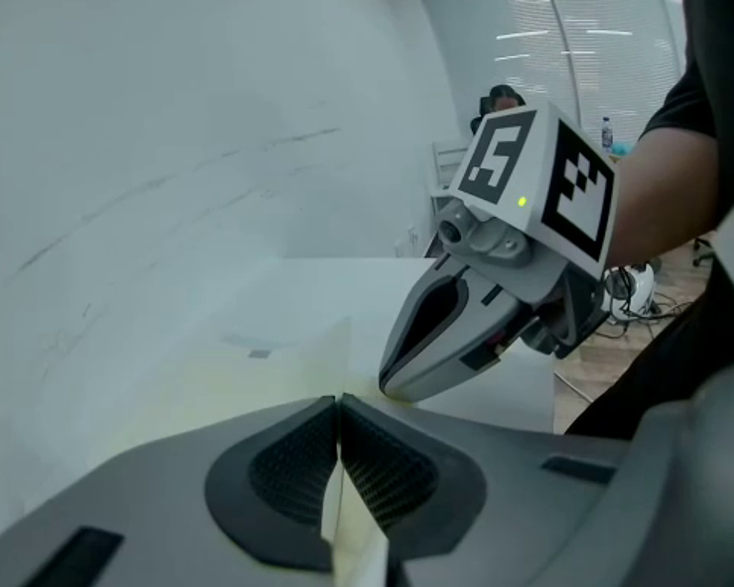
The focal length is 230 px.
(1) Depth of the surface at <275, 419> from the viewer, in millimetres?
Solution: about 82 millimetres
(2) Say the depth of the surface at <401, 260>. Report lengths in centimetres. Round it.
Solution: about 46 centimetres
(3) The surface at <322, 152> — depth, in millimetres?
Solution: about 733 millimetres
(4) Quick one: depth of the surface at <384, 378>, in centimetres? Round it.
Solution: about 16 centimetres
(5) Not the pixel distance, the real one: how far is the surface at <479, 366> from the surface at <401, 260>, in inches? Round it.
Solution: about 14 inches
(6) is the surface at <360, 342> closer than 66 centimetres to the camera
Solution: yes
